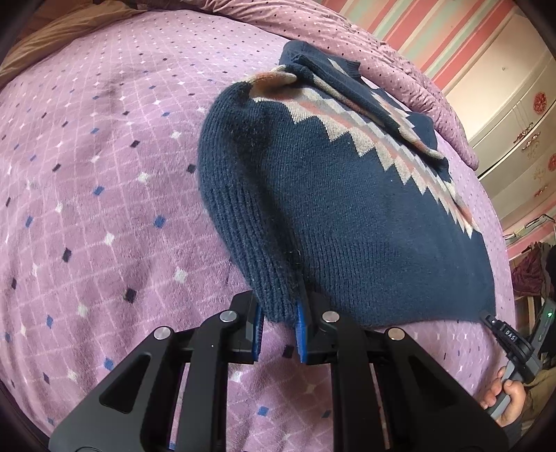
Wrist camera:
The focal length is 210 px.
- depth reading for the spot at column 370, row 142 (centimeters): 23.8
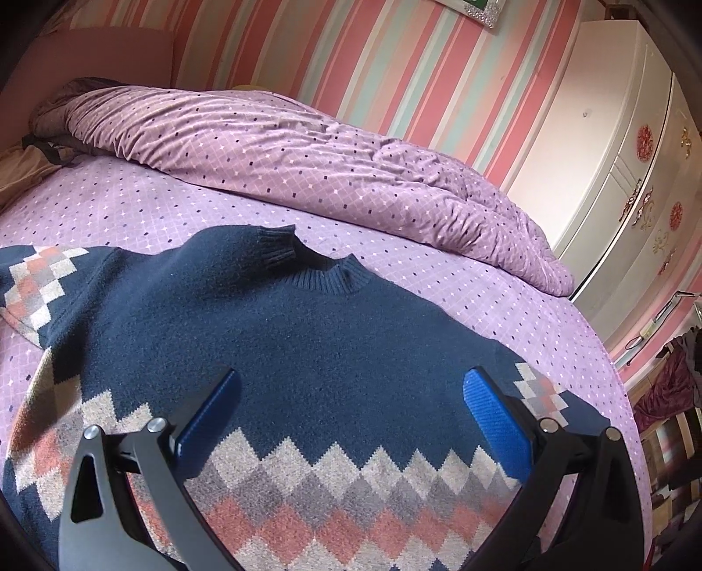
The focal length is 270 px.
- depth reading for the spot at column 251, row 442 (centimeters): 18.9
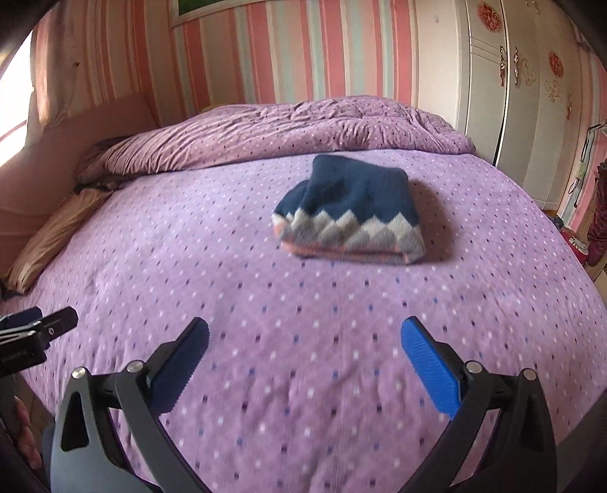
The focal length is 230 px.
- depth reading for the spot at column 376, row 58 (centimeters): 122.2
